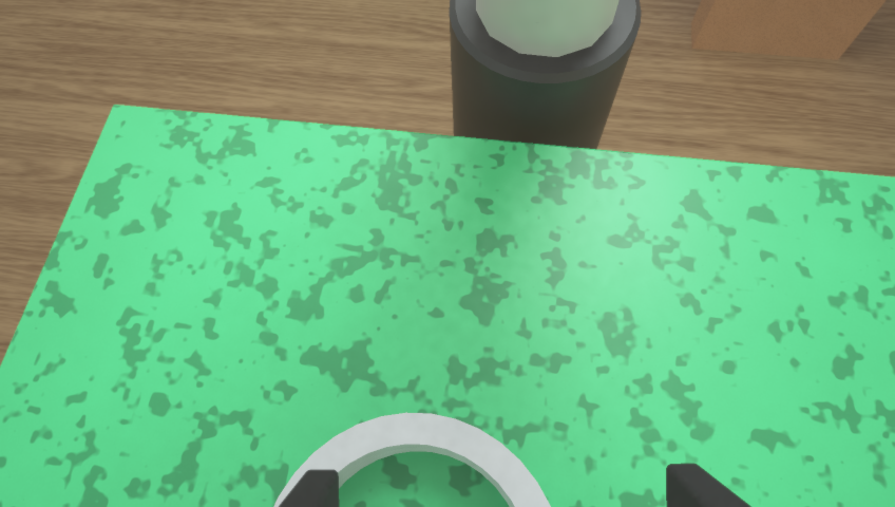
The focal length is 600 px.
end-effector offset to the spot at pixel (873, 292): 6.2 inches right, then 1.4 inches up, then 4.4 inches forward
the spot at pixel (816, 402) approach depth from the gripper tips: 3.7 inches
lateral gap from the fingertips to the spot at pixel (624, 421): 2.1 inches right
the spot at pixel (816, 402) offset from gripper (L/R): 4.9 inches right
